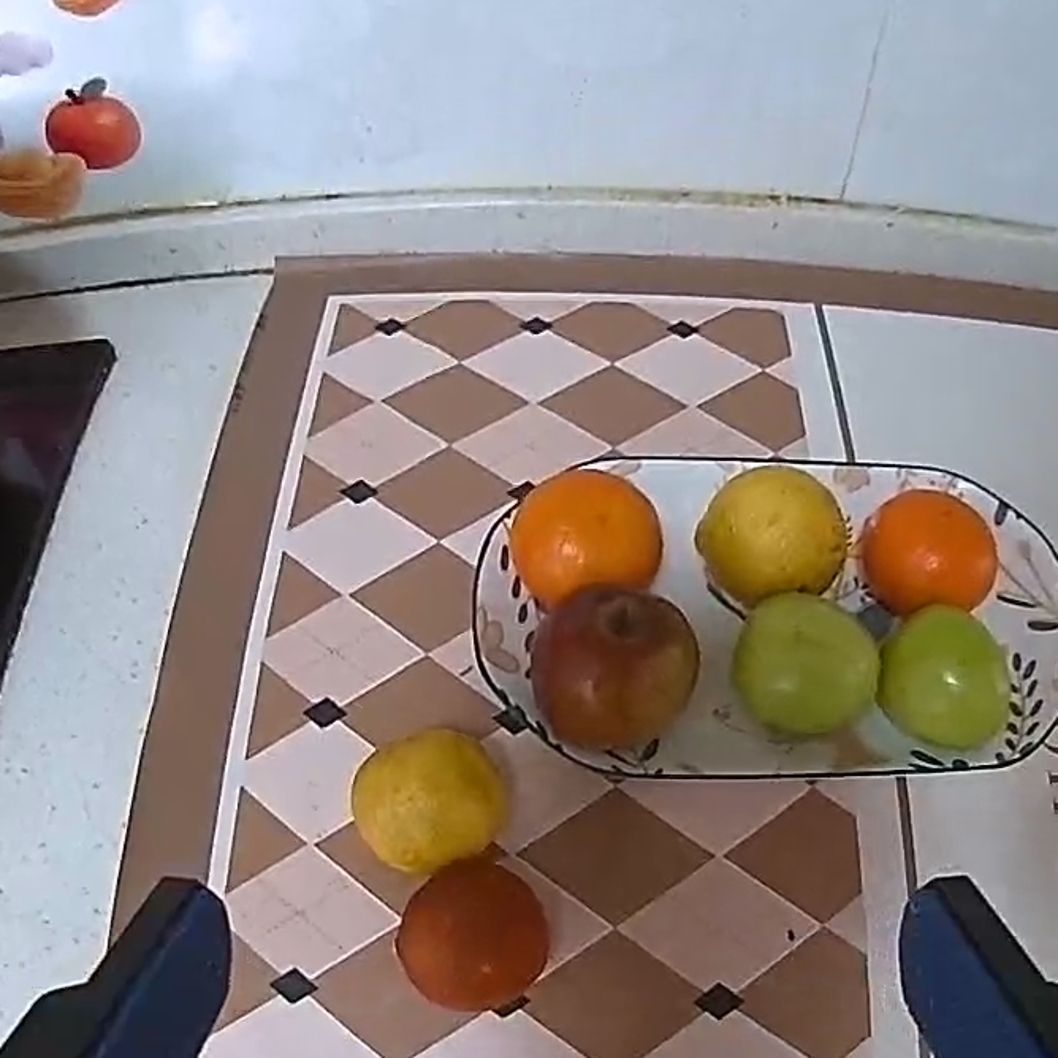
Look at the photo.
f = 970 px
Q1. If the gripper were lined up over the reddish apple but meant to reach the yellow citrus, which way should it shift in the image, left or right?
A1. Left

Q2. Which side of the reddish apple, right or left in the camera view, faces away from the yellow citrus?
A2. Right

Q3. To crop the dark orange at x=471, y=933 out of the photo while keeping the reddish apple, which edge should you trim from: bottom or top?
A3. Bottom

Q4. Sorting the dark orange at x=471, y=933 and the reddish apple by pixel row counted from the top, smallest first, which ends up first in the list: the reddish apple or the dark orange at x=471, y=933?
A4. The reddish apple

